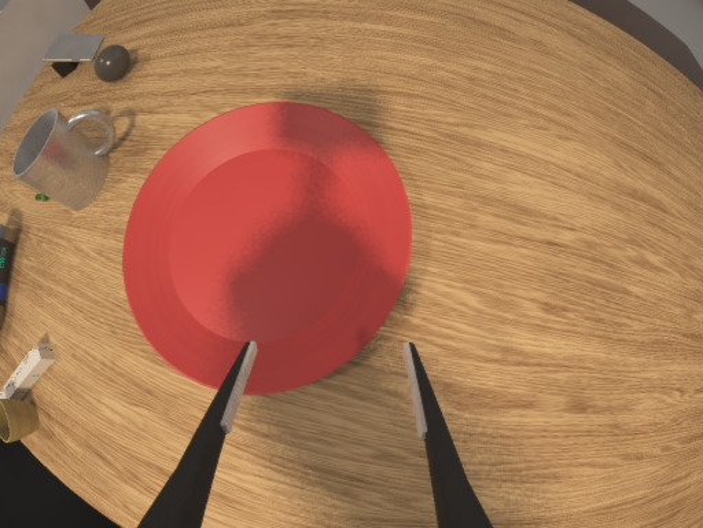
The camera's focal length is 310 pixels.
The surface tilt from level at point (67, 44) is 39°.
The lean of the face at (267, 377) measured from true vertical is 54°.
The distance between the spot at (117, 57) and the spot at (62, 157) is 6.9 inches.
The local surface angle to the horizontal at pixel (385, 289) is 36°.
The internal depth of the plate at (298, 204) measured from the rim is 0.9 inches.
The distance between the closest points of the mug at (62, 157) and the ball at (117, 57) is 4.1 inches.
